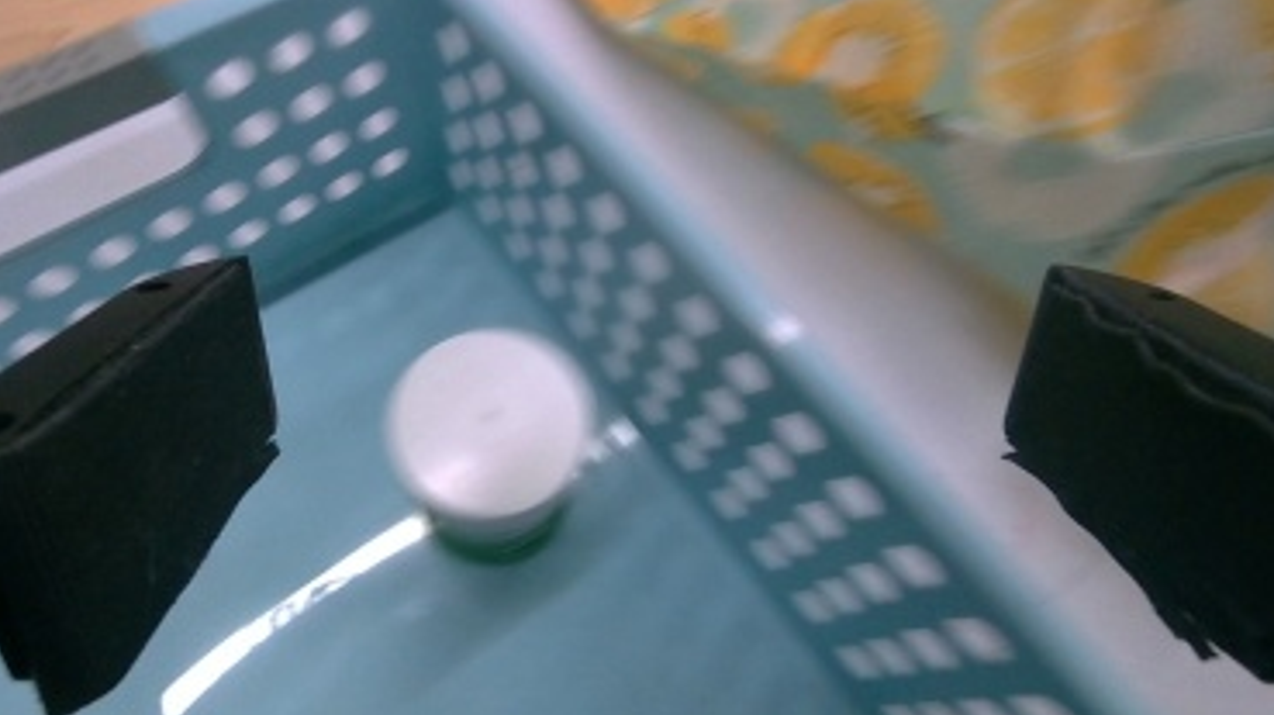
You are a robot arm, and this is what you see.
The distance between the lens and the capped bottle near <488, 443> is 15.0 centimetres.
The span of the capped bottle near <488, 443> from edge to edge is 4.1 centimetres.
